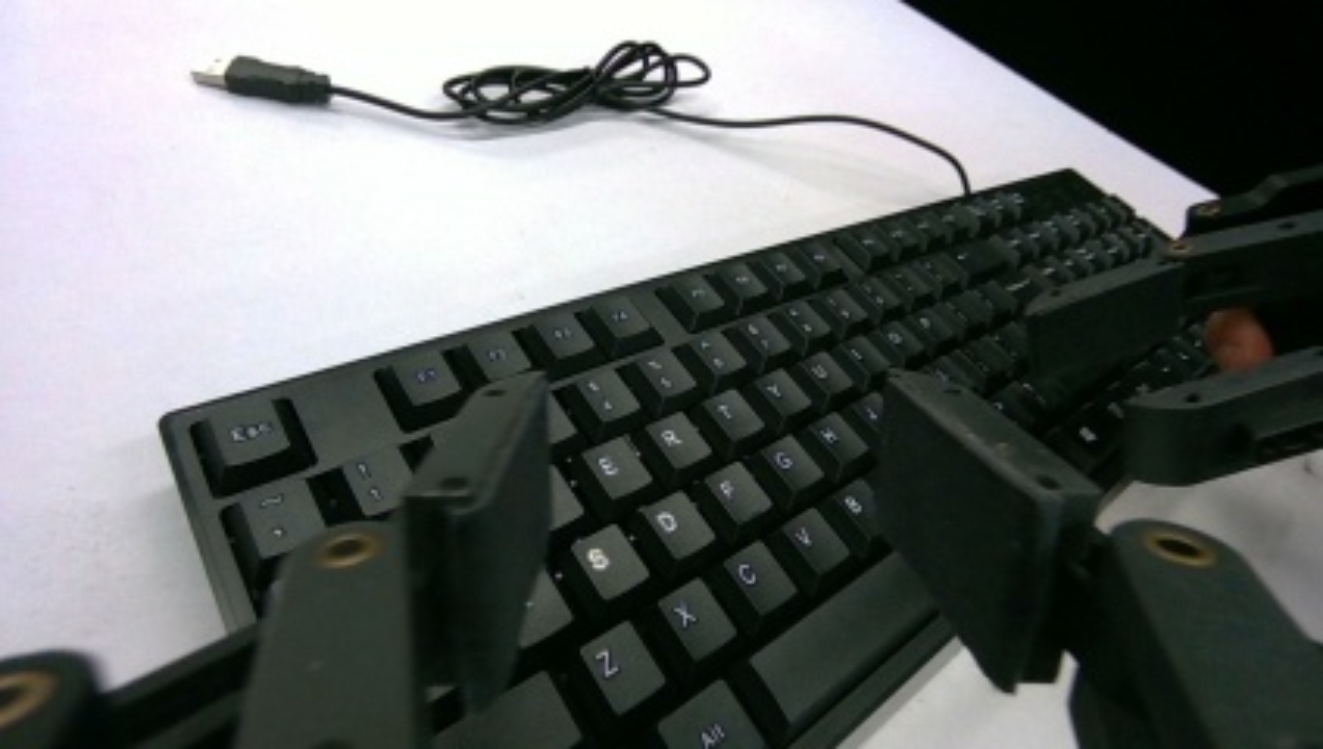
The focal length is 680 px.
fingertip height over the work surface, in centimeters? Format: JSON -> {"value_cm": 6.6}
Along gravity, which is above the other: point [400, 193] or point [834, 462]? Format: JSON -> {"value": "point [834, 462]"}
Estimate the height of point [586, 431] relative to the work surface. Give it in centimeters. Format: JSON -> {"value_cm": 1.8}
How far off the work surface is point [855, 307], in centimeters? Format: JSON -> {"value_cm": 2.4}
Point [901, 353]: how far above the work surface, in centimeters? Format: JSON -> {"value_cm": 2.2}
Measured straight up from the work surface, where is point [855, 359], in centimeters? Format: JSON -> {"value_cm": 2.3}
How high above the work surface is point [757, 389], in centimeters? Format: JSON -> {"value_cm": 2.2}
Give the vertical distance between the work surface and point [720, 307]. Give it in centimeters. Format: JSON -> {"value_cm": 2.3}
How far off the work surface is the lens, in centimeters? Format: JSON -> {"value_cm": 14.6}
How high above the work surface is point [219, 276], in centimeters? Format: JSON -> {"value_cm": 0.0}
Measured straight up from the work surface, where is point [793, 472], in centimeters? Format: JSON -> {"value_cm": 2.2}
